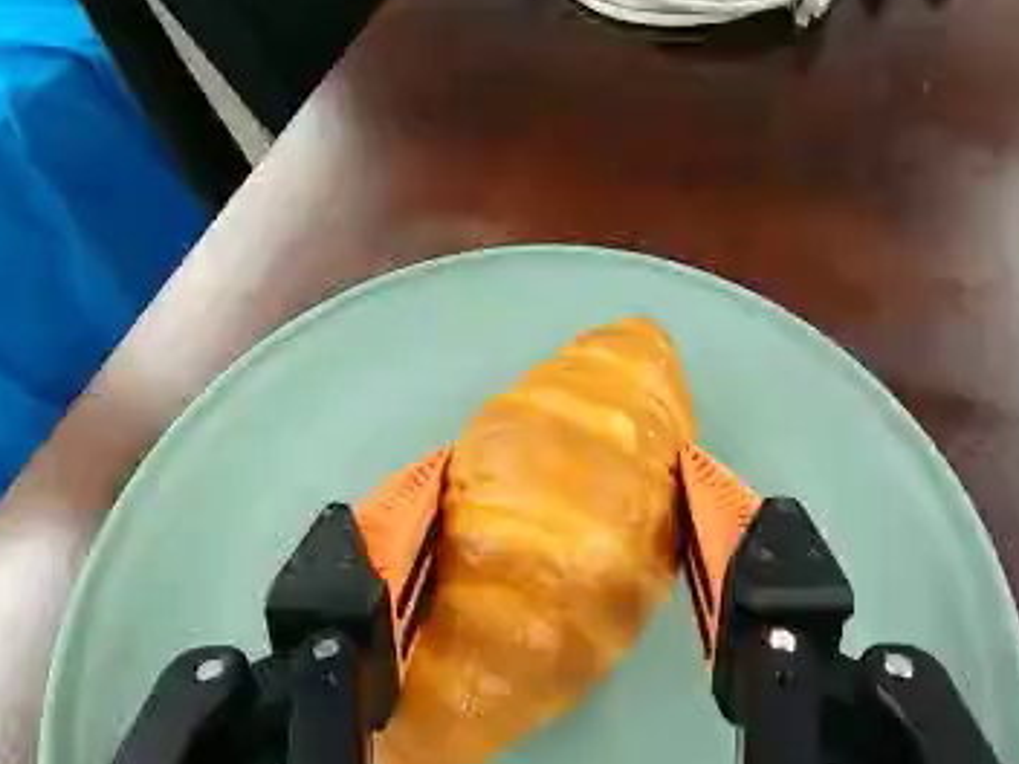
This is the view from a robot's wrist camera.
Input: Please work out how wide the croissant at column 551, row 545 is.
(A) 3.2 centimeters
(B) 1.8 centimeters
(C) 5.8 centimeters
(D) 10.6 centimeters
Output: (C) 5.8 centimeters
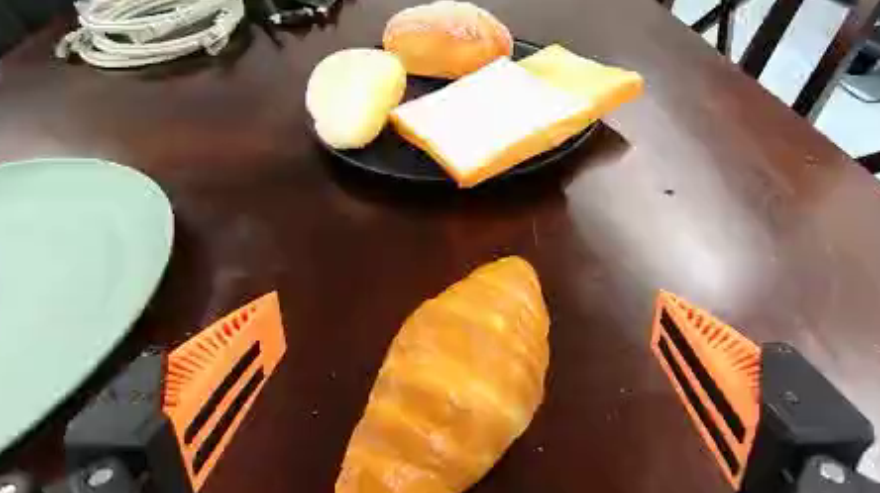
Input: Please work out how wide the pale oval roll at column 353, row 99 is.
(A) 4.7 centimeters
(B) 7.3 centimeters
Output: (B) 7.3 centimeters
